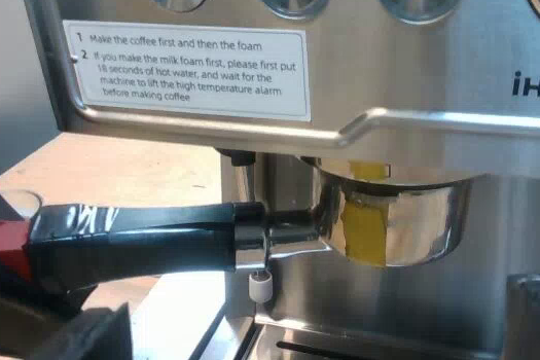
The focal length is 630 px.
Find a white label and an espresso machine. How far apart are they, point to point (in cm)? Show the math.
White label: at (186, 69), depth ≈ 17.1 cm
Espresso machine: at (407, 100), depth ≈ 15.9 cm
Gap in the image plane ≈ 5.9 cm
Depth gap = 17.1 - 15.9 = 1.2 cm
Straight-line distance = √(gap in the image plane² + depth gap²) = √(5.9² + 1.2²) = 6.0 cm
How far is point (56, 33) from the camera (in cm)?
17.6
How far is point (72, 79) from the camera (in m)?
0.184
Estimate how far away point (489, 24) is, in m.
0.144
